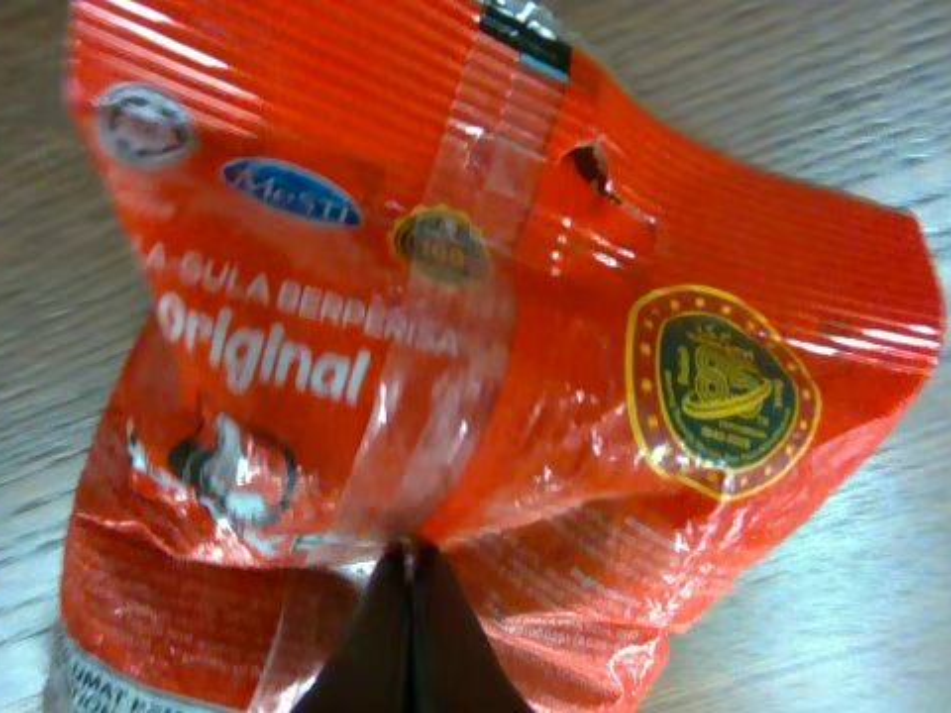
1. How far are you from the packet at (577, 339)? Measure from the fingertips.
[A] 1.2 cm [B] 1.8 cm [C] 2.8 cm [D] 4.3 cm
D
